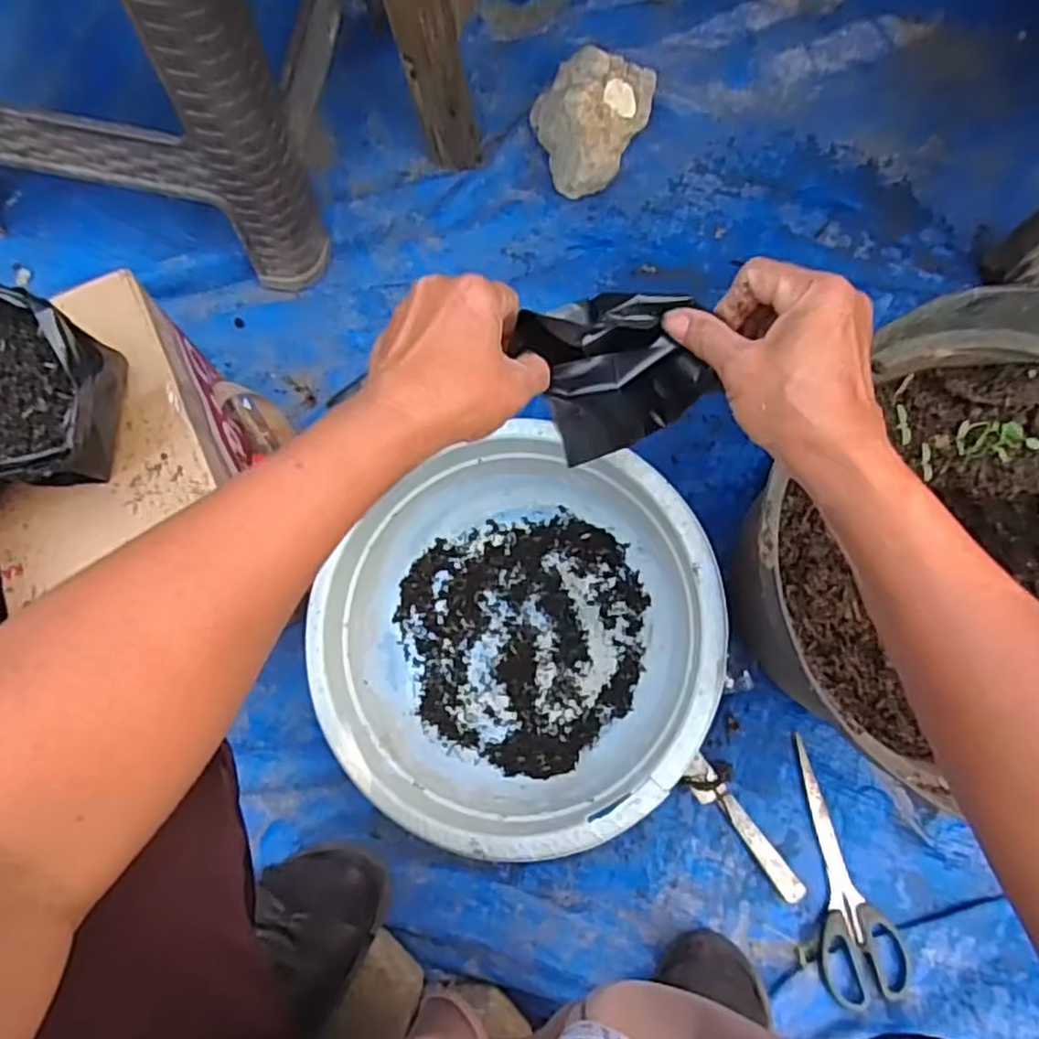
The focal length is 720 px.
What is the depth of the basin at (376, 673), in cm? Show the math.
Opposite edges: (517, 419), (517, 862)
Real size ≈ 34.2 cm
Size in the image = 862 - 419 = 443 px
Distance from the camera = focal length · real size / size in the image = 720 · 34.2 / 443 = 55.6 cm
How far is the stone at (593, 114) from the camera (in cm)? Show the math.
Opposite edges: (635, 62), (557, 192)
Real size ≈ 15.0 cm
Size in the image = √((635 - 557)² + (192 - 62)²) = 152 px
Distance from the camera = focal length · real size / size in the image = 720 · 15.0 / 152 = 71.1 cm
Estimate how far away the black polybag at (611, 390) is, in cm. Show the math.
Opposite edges: (506, 351), (700, 307)
Real size ≈ 11.8 cm
Size in the image = √((700 - 506)² + (351 - 307)²) = 199 px
Distance from the camera = focal length · real size / size in the image = 720 · 11.8 / 199 = 42.7 cm
